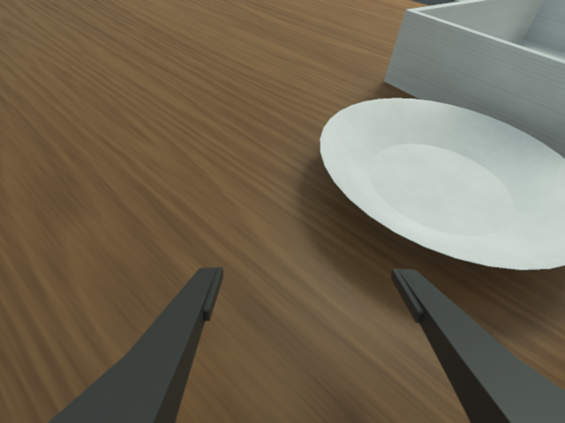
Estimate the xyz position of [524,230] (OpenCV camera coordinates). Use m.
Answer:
(0.133, 0.010, 0.184)

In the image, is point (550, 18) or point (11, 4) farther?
point (550, 18)

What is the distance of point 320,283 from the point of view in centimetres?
15.8

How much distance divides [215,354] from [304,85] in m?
0.254

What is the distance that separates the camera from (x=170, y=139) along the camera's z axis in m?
0.231

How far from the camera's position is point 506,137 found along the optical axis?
238 millimetres

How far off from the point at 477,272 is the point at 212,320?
0.133 metres

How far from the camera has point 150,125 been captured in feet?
0.791

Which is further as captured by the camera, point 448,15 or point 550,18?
point 550,18

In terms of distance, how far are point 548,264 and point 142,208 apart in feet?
0.651

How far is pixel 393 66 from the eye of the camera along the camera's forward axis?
32.1cm

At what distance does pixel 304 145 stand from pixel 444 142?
0.105 m

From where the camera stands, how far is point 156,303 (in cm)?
14.3

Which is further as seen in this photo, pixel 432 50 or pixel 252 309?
pixel 432 50

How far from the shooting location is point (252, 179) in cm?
20.8

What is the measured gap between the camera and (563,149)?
0.793 feet

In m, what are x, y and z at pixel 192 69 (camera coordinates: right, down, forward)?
(-0.085, -0.134, 0.316)
